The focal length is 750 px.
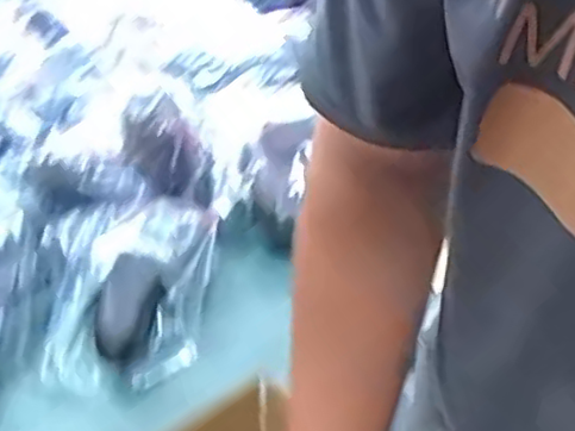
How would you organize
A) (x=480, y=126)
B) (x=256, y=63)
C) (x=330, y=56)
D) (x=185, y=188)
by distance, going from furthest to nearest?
(x=256, y=63) > (x=185, y=188) > (x=330, y=56) > (x=480, y=126)

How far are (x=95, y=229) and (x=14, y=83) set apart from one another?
0.456 metres

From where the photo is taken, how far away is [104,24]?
1885 mm

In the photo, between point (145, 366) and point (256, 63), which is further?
point (256, 63)

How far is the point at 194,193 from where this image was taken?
107.0 cm

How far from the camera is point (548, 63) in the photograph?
249 mm

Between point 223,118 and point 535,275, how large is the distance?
0.942 metres

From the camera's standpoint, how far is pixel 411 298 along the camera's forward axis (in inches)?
18.22

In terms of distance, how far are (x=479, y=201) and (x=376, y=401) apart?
188mm

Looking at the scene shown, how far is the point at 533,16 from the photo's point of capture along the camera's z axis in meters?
0.241

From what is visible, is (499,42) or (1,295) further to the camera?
(1,295)

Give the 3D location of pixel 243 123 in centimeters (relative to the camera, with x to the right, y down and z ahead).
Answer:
(-7.2, -15.0, 123.1)

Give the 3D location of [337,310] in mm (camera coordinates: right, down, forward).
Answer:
(30, 58, 458)

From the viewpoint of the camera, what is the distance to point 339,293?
459 mm

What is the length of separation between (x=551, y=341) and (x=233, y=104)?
37.45 inches

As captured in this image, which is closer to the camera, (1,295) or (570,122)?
(570,122)

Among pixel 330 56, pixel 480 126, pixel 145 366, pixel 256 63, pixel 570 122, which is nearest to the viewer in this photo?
pixel 570 122

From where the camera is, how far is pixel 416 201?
46.2 centimetres

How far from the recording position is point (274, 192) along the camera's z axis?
1.059m

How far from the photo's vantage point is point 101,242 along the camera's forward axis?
2.974ft

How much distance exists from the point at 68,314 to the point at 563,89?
0.766 meters

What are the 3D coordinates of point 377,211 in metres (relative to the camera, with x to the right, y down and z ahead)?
(0.055, -0.003, 0.459)

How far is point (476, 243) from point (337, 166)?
0.142m
